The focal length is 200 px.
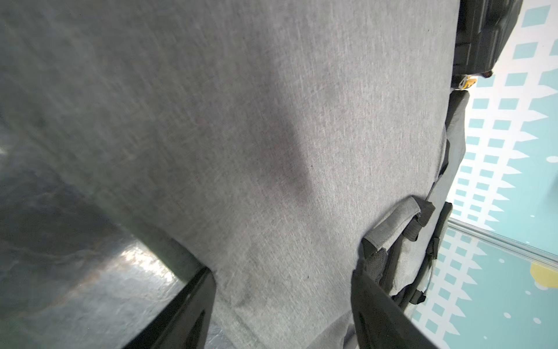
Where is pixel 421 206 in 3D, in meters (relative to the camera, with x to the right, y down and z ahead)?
(0.185, 0.043, 0.253)

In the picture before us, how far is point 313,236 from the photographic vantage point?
153 mm

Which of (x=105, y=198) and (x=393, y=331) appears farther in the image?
(x=105, y=198)

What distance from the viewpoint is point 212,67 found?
0.270ft

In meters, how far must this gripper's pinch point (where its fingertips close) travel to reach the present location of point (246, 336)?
0.08

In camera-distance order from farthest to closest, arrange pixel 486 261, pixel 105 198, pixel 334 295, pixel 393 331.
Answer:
pixel 486 261 → pixel 334 295 → pixel 105 198 → pixel 393 331

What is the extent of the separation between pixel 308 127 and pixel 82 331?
0.15 m

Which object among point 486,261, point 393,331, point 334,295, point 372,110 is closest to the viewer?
point 393,331

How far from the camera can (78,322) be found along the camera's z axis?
0.305 ft

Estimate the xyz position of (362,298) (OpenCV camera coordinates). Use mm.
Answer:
(36, 52, 84)

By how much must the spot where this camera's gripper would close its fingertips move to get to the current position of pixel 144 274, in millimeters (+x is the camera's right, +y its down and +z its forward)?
(-73, 2, 9)

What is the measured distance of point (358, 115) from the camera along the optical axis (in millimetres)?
142

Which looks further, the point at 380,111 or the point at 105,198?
the point at 380,111

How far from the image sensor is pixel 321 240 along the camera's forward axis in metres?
0.16

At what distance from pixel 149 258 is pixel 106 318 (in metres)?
0.03

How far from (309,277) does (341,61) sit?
0.15 m

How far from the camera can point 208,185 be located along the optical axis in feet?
0.33

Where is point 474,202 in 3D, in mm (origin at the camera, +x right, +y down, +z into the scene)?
(755, 115, 755)

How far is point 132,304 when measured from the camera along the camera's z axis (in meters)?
0.10

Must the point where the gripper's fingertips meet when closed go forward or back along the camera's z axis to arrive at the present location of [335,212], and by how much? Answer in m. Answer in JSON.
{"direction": "forward", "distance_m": 0.064}

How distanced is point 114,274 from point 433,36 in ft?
0.92

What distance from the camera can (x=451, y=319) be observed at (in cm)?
71.8

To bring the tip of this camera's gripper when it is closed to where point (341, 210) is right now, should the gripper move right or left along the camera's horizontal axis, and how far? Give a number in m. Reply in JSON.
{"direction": "right", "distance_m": 0.052}

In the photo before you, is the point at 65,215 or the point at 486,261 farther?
the point at 486,261

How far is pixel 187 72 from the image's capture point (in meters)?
0.08

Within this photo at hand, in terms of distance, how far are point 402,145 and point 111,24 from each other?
22.3 cm

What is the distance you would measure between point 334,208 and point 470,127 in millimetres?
730
